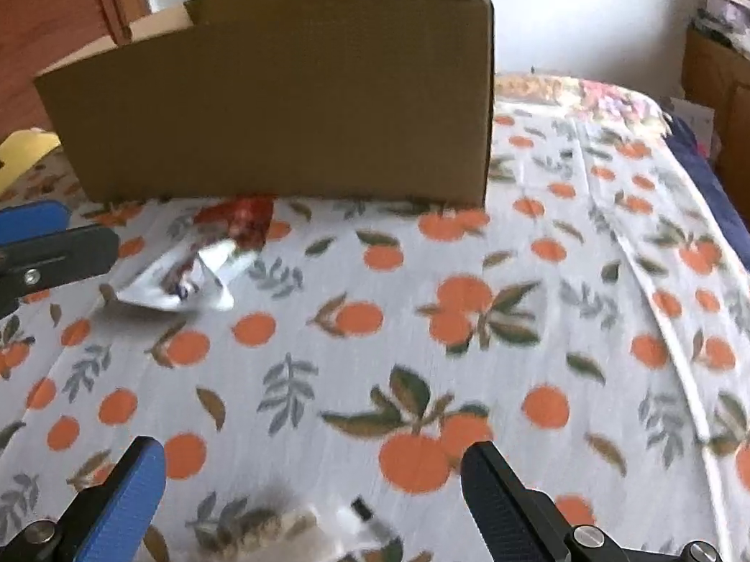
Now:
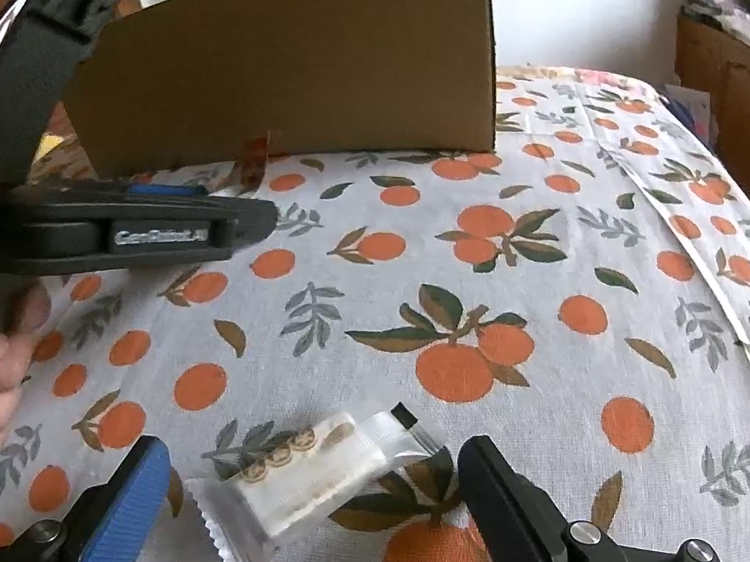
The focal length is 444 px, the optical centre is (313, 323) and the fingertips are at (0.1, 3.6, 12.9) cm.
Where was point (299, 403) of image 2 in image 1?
[270, 482]
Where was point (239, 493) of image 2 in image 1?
out of view
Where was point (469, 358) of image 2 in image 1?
[430, 450]
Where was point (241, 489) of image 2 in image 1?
out of view
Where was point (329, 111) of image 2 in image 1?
[321, 154]
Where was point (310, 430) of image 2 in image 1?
[277, 518]
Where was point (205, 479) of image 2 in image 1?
[187, 552]
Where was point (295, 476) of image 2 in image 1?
[264, 556]
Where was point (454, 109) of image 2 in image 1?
[446, 162]
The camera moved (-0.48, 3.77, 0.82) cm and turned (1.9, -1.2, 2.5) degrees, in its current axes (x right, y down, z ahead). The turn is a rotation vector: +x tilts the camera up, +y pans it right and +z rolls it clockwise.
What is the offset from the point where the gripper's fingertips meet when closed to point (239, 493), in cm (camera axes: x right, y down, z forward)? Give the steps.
In image 1: out of view, so can't triangulate
Depth ≈ 11.2 cm
Right of the camera ≈ -2.0 cm
Down from the camera ≈ 4.6 cm
From the fingertips = (right, down, depth) - fingertips = (-2.0, 4.6, 11.2) - (0.1, 3.6, 12.9) = (-2.1, 1.0, -1.7) cm
Between the fingers? maybe
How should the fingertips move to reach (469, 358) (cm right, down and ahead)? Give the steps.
In image 1: (430, 450)
Lens distortion: small
With the camera's turn undone = (430, 450) rotated by (-1.9, 1.2, -2.5) degrees = (447, 461)
Shift in y = 461 - 358 = 103 px
Pixels from centre = 461 - 323 = 138 px
Depth = (focal length × move down - pixels from centre × move ahead) / shift = (444 × 3.77 - 138 × 0.82) / 103 = (1673.88 - 113.16) / 103 = 1560.72 / 103 = 15.2 cm
Right of the camera ≈ 5.6 cm
Down from the camera ≈ 1.3 cm
From the fingertips = (right, down, depth) - fingertips = (5.6, 1.3, 15.2) - (0.1, 3.6, 12.9) = (5.5, -2.3, 2.3) cm
Between the fingers? no
